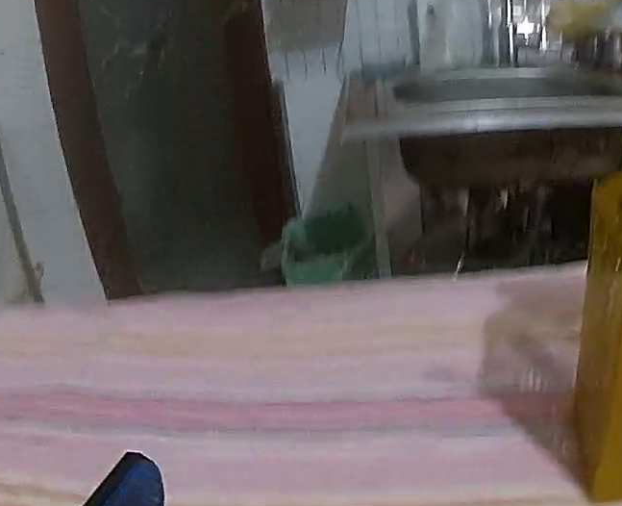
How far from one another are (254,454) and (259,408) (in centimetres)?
3.7

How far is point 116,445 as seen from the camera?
31.7cm

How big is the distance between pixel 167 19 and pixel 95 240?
0.690 meters

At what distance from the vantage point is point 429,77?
1.265 m

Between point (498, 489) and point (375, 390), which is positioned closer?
point (498, 489)

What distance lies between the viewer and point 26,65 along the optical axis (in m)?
1.516

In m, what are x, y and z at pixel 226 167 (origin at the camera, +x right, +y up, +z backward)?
(-0.237, 0.236, -1.630)

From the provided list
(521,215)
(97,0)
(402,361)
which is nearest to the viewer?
(402,361)

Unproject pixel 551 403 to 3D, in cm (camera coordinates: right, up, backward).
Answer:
(13.0, -8.2, -29.8)

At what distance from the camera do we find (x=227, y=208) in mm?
1684

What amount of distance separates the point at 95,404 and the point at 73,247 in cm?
153.0

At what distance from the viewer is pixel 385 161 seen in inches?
45.03

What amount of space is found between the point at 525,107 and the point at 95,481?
0.873 metres

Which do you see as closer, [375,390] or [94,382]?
[375,390]

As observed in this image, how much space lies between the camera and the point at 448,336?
0.368 meters

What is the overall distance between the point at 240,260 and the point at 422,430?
1.483m

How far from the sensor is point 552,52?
132.8 centimetres

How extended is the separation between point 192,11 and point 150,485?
1.532 m

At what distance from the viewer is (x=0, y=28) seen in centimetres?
146.6

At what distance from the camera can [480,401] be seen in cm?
31.1

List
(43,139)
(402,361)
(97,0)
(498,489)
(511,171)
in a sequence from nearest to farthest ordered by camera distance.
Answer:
(498,489) → (402,361) → (511,171) → (97,0) → (43,139)

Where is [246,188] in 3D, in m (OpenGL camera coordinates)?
(-0.181, 0.181, -1.649)

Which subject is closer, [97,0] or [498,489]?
[498,489]
